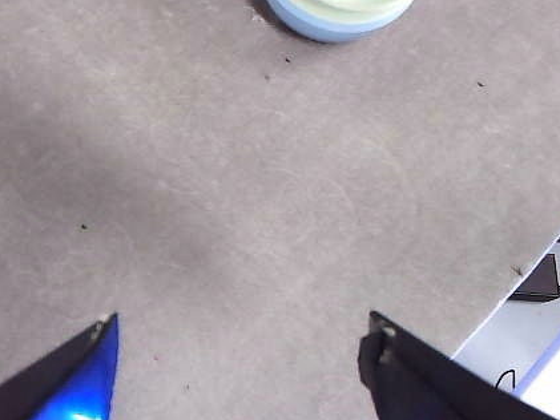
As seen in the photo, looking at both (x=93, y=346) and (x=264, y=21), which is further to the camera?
(x=264, y=21)

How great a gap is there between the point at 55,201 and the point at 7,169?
0.147ft

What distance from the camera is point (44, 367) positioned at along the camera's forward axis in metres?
0.101

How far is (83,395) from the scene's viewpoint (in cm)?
10.6

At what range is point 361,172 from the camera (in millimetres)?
492

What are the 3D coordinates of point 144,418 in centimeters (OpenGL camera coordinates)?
(-9.2, -14.2, -40.6)

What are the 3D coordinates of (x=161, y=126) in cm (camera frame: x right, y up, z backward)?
(-9.5, 6.7, -47.8)

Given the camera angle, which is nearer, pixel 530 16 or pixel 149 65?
pixel 149 65

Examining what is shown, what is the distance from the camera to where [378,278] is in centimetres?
46.4

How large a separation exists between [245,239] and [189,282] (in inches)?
2.10

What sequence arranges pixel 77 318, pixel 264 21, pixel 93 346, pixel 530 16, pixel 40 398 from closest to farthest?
pixel 40 398
pixel 93 346
pixel 77 318
pixel 264 21
pixel 530 16

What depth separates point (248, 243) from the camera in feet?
1.501

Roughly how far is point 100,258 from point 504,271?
0.308m

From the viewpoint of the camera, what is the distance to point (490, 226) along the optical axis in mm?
492

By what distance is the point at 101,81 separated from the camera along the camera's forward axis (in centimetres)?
48.3

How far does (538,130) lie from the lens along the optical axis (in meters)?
0.529

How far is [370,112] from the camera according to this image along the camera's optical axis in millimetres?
511

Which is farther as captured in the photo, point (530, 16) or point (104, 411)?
point (530, 16)

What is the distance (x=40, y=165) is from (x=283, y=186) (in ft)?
0.617

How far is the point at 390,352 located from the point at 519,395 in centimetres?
38.9

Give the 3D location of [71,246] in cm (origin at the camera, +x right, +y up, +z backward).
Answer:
(-15.3, -2.7, -43.5)

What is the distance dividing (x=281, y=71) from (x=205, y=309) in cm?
21.1

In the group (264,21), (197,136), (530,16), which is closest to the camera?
(197,136)
